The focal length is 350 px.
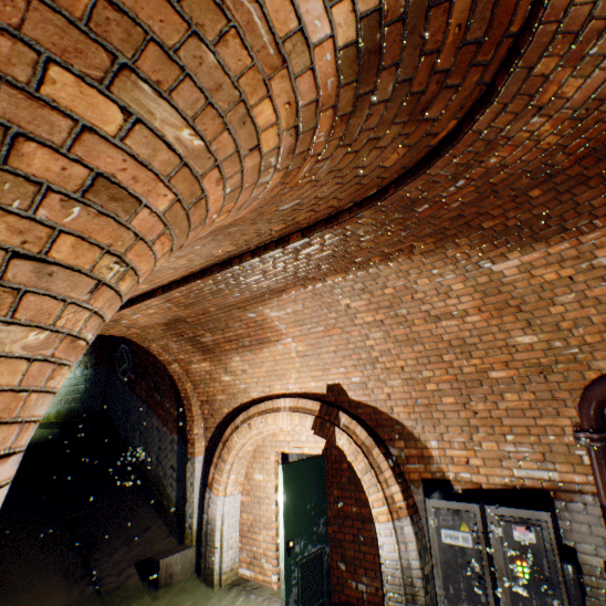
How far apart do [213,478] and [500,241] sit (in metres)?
6.19

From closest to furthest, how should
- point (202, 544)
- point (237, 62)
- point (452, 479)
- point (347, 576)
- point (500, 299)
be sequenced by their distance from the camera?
point (237, 62) → point (500, 299) → point (452, 479) → point (347, 576) → point (202, 544)

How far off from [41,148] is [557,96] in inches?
83.0

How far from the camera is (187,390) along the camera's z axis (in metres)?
7.45

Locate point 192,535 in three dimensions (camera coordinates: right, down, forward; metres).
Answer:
(-2.08, 4.44, 6.92)

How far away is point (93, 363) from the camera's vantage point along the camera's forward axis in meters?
11.7

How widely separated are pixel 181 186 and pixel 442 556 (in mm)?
4496

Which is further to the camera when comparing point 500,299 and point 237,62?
point 500,299

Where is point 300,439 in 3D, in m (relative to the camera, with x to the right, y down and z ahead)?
(-0.03, 2.36, 6.17)

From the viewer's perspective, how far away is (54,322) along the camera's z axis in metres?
1.09

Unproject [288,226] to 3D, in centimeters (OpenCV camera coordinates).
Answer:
(-12, -65, 299)

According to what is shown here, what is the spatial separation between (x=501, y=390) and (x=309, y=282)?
8.49ft

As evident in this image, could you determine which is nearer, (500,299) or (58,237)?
(58,237)

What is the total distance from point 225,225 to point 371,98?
1073 millimetres

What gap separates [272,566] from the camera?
6.01 metres

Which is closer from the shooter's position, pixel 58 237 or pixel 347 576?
pixel 58 237

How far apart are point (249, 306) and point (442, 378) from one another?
2.80 meters

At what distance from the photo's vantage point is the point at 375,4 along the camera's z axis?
1.17 m

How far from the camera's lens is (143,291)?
4.57m

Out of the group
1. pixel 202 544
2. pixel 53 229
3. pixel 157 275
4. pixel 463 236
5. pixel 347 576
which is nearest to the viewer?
pixel 53 229

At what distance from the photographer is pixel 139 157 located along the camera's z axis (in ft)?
3.50

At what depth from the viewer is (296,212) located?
8.85 ft

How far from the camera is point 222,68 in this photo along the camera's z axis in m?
1.07
